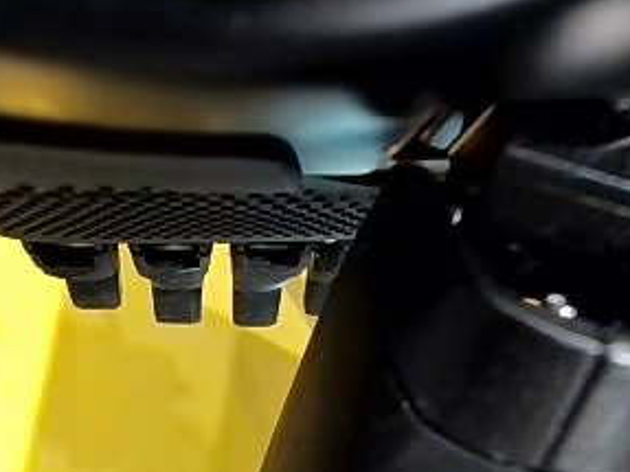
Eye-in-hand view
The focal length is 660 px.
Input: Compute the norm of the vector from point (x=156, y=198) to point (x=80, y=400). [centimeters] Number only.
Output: 44.8
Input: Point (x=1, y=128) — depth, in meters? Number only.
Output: 0.062
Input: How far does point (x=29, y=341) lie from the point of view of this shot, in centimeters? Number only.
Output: 46.8
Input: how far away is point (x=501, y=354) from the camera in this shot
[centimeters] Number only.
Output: 6.2
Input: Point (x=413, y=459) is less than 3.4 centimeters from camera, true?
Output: No.
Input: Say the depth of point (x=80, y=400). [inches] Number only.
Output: 19.0
